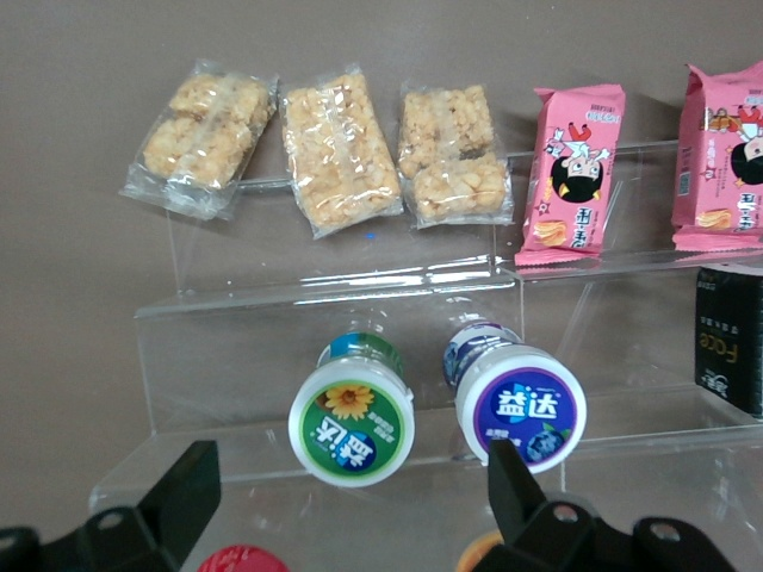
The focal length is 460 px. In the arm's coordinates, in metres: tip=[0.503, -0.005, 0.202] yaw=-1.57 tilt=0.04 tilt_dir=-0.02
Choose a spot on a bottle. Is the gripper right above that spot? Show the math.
Bottle: pixel (354, 420)
Spot straight below the gripper: (364, 403)
Offset right in the picture ~ -0.005 m
Offset up in the picture ~ -0.007 m
Picture right, in the arm's axes = (cos(yaw), sin(yaw)) = (cos(-1.57), sin(-1.57)) = (0.001, -1.000)
Picture up, in the arm's axes = (-sin(yaw), cos(yaw)) = (1.000, 0.001)
Move = offset right * picture right + offset up * picture up = -0.005 * (0.001, -1.000) + (-0.007) * (1.000, 0.001) = (-0.007, 0.005) m
Target = tip + move = (0.503, -0.005) + (-0.007, 0.005) = (0.496, 0.000) m
Distance to move = sqrt((-0.007)**2 + 0.005**2) = 0.009 m
Lined up (within 0.02 m)? 0.009 < 0.02, so yes
